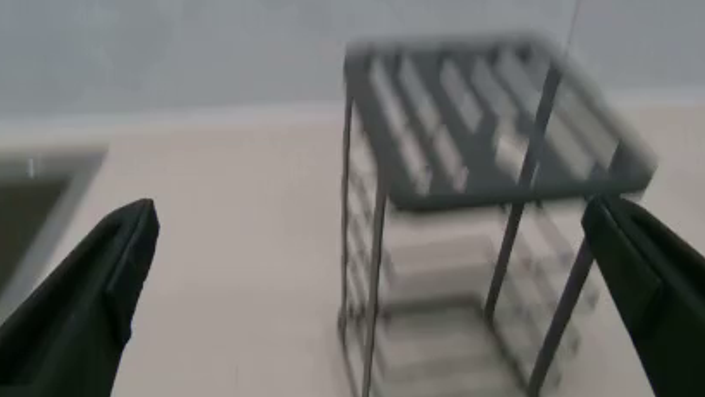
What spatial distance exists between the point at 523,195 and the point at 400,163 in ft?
0.167

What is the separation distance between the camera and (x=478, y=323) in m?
0.437

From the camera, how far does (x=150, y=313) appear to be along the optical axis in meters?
0.446

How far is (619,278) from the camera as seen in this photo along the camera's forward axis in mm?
117

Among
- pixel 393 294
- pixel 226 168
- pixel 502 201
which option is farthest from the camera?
pixel 226 168

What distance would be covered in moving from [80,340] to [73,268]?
0.017 meters

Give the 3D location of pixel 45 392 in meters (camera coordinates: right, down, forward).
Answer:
(-0.043, 0.027, 0.075)

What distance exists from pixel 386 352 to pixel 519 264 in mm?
166

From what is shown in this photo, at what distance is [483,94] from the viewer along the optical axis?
11.25 inches

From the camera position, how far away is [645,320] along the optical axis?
10.6 cm

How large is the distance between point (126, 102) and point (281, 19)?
0.231 meters

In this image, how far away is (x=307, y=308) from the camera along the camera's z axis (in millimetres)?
455

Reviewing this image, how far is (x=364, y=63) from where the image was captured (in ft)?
1.027

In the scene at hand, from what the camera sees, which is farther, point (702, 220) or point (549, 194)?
point (702, 220)

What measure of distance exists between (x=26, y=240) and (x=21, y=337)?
0.648m

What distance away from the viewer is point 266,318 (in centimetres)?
44.3

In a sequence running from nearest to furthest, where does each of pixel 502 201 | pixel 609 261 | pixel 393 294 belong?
pixel 609 261
pixel 502 201
pixel 393 294

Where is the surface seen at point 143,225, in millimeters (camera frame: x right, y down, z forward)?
(-44, 6, 117)

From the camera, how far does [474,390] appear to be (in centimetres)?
38.1

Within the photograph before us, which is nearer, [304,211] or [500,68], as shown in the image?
[500,68]

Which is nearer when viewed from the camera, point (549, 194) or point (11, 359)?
point (11, 359)

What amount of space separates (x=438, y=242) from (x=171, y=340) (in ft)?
0.835

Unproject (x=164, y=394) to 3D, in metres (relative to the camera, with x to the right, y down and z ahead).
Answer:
(-0.131, 0.136, 0.378)
